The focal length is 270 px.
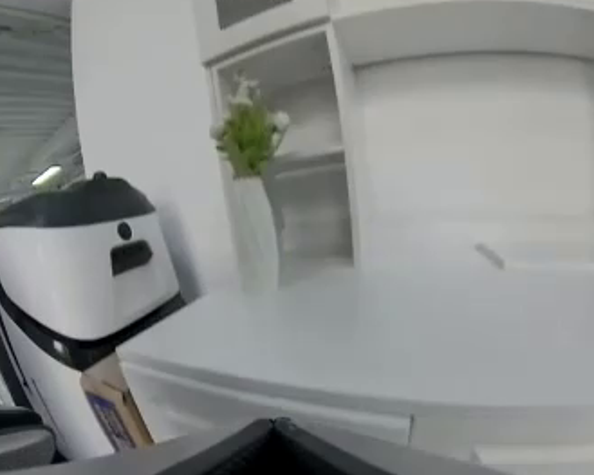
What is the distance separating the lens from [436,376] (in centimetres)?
21.3

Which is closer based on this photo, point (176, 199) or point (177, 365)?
point (177, 365)

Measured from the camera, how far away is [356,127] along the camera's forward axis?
59.1 centimetres

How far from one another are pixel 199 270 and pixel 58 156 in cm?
458.7

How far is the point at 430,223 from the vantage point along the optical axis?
27.89 inches

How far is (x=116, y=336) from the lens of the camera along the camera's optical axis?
59.6 cm

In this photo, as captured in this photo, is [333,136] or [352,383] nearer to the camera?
[352,383]

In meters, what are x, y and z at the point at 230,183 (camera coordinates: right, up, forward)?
(-0.147, 0.124, 0.607)

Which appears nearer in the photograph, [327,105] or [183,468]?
[183,468]

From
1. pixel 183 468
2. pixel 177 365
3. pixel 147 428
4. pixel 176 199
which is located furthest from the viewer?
pixel 176 199

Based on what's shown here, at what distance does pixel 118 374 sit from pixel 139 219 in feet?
1.679

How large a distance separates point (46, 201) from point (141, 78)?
26.82 inches

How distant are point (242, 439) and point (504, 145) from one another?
82.6cm

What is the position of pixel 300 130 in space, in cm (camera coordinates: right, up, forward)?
(1.2, 30.5, 78.0)

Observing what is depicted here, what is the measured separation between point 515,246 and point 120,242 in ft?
3.316

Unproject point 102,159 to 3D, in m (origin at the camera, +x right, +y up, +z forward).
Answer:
(-0.890, 0.395, 1.107)

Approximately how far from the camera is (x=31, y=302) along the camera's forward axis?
48.0 centimetres

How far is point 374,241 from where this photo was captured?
0.768m

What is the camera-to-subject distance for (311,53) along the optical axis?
22.54 inches

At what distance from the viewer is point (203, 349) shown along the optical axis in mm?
307

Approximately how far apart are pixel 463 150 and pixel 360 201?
1.168 ft

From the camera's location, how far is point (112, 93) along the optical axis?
1.012 metres

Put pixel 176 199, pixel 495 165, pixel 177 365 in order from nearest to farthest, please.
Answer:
pixel 177 365 < pixel 495 165 < pixel 176 199
